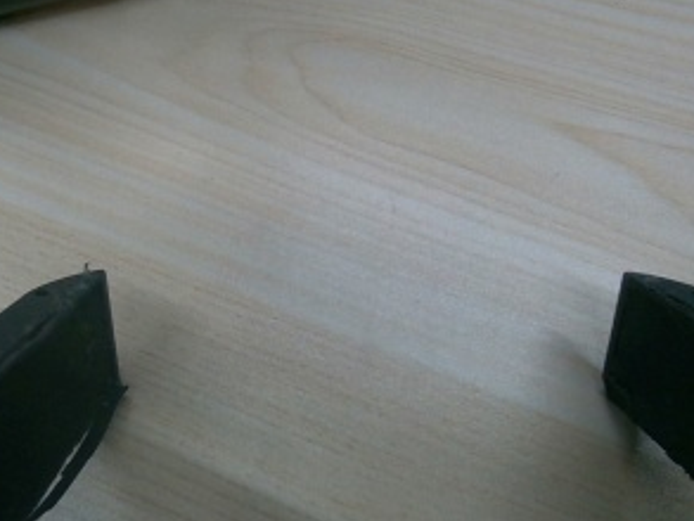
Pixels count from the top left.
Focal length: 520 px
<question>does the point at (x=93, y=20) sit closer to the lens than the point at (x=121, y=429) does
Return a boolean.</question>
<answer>False</answer>
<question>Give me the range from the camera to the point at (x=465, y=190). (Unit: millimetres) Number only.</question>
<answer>118</answer>
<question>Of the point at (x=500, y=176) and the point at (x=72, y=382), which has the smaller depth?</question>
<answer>point at (x=72, y=382)</answer>
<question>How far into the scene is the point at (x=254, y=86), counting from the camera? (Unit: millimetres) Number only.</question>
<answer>130</answer>
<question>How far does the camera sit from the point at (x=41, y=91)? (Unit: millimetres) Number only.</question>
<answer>126</answer>
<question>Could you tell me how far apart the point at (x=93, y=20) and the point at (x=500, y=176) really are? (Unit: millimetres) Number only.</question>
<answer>118</answer>
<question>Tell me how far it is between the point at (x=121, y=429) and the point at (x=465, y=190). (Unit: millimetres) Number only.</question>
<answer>86</answer>
